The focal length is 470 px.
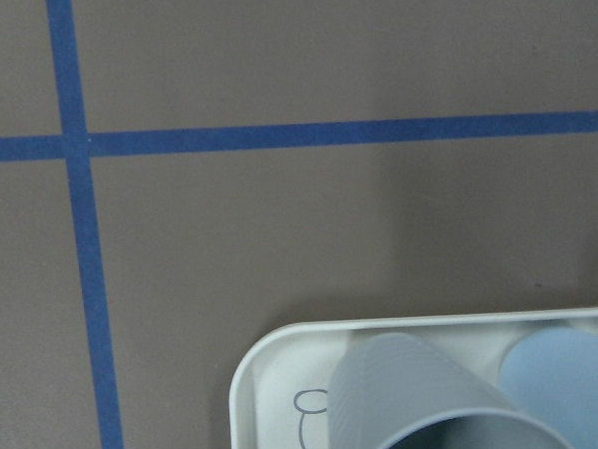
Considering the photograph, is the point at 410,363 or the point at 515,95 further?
the point at 515,95

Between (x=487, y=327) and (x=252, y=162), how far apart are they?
0.447ft

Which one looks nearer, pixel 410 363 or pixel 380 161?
pixel 410 363

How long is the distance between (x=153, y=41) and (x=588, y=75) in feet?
0.650

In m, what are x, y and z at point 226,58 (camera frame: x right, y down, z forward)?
(-0.031, -0.071, 0.202)

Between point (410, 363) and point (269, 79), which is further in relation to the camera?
point (269, 79)

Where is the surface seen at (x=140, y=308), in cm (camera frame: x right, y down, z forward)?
(-7.2, 3.8, 21.1)

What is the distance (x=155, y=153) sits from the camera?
20.4 centimetres

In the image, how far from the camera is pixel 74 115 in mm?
199

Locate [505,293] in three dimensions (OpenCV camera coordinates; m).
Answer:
(0.101, 0.034, 0.226)

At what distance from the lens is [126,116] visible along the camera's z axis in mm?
201

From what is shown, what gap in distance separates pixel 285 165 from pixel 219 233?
4.2 centimetres

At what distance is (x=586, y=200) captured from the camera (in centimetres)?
22.5

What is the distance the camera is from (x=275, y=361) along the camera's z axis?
215 mm

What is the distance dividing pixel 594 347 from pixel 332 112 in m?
0.146

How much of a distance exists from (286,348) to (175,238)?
0.234 feet

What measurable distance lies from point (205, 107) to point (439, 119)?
0.345 ft

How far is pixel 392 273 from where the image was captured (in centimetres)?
22.0

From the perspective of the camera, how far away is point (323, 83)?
0.679ft

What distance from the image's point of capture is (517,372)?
207mm

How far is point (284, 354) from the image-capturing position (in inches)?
8.45
